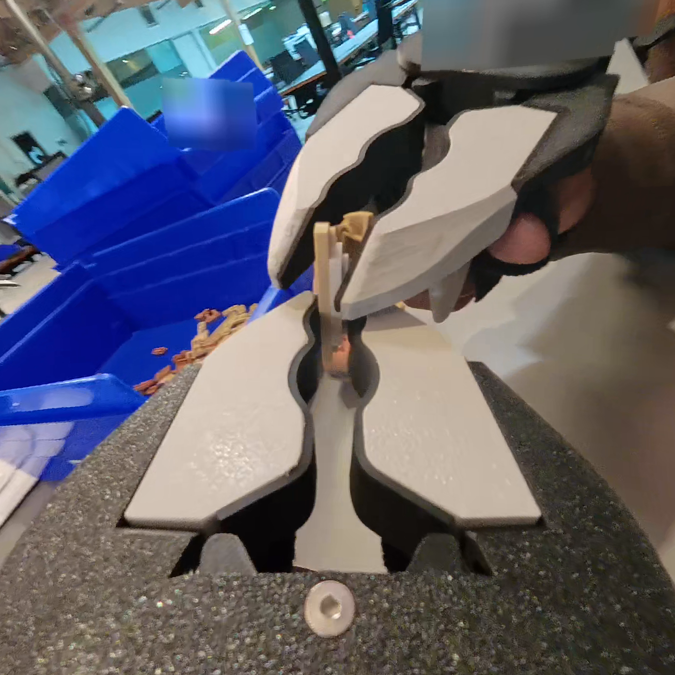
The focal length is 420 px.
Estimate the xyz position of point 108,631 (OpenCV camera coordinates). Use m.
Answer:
(-0.026, 0.033, 0.049)

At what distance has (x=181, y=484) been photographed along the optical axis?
69 mm

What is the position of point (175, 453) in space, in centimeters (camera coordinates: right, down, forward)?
(-2.9, 2.0, 7.4)

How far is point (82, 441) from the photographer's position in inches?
10.87

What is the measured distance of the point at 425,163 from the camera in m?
0.163

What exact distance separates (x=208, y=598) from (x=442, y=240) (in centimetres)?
8.8

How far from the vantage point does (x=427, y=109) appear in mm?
155

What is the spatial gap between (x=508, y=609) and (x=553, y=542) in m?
0.016

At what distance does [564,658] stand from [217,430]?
2.35 inches

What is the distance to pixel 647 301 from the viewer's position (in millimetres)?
256

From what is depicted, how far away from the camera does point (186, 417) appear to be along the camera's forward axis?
81 millimetres

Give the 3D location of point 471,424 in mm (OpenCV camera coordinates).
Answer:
(25, 16, 80)

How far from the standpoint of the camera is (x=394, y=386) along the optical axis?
0.292ft

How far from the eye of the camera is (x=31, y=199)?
443 mm

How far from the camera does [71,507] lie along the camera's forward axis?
6.5 cm
